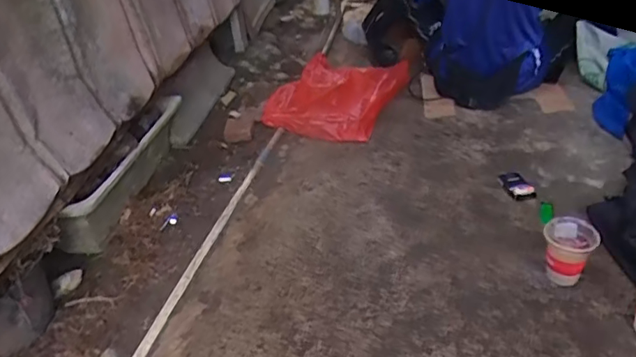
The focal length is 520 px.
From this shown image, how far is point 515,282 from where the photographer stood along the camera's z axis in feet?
3.418

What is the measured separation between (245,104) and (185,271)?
26.81 inches

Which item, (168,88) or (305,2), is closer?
(168,88)

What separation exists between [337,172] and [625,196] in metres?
0.709

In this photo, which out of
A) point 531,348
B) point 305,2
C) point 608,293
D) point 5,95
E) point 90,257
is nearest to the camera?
point 5,95

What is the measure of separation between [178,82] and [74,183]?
562 millimetres

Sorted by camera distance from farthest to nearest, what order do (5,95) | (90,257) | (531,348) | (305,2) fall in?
(305,2) → (90,257) → (531,348) → (5,95)

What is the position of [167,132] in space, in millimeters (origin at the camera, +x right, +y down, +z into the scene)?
(-403, -124, 1384)

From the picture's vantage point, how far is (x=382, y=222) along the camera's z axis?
1.197 metres

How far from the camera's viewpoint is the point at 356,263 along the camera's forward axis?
1086 mm

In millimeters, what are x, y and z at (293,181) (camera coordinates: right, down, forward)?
(-62, 8, 1340)

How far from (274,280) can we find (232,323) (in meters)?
0.127

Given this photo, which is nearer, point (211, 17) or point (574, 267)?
point (574, 267)

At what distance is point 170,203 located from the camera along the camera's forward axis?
1.258 m

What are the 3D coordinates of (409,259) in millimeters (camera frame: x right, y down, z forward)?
(194, 172, 1091)

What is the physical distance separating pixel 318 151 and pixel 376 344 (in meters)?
0.649

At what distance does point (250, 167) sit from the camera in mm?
1380

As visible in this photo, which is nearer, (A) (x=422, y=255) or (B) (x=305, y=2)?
(A) (x=422, y=255)

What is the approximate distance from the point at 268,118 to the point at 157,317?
0.683m

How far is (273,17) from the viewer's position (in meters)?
1.897

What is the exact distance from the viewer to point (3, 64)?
77.4 centimetres

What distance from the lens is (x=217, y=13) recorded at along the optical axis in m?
1.305

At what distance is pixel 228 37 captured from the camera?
164.0 centimetres
